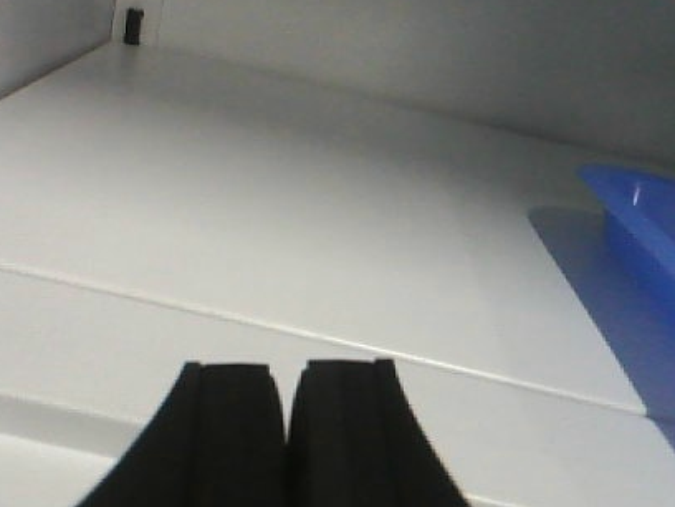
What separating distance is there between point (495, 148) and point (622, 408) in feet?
0.945

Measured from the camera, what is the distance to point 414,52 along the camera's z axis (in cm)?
55.3

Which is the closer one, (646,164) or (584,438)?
(584,438)

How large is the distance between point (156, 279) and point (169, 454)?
0.513 ft

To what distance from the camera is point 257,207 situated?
31.5cm

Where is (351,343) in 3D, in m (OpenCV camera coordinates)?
(0.004, 0.026, 0.234)

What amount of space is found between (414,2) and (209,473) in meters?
0.496

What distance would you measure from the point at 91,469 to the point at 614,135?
488 mm

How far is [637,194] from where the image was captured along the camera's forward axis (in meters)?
0.371

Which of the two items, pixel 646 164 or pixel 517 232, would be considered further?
pixel 646 164

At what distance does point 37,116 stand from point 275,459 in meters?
0.294

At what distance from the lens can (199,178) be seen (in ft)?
1.079

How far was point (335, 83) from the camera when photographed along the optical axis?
1.840 ft

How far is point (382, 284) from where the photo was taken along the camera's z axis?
277mm

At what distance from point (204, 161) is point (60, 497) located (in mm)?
210

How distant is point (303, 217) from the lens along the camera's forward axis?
0.316 meters

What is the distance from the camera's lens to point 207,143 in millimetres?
375

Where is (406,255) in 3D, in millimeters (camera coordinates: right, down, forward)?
(25, 1, 306)

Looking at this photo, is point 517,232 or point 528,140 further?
point 528,140

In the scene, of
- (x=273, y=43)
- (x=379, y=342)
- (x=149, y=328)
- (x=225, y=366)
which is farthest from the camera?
(x=273, y=43)

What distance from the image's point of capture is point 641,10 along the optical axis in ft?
1.787

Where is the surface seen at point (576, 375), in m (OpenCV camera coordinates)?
(0.071, 0.036, 0.250)

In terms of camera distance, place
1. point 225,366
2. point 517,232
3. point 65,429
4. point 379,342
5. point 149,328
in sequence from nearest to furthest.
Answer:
point 225,366 → point 65,429 → point 149,328 → point 379,342 → point 517,232
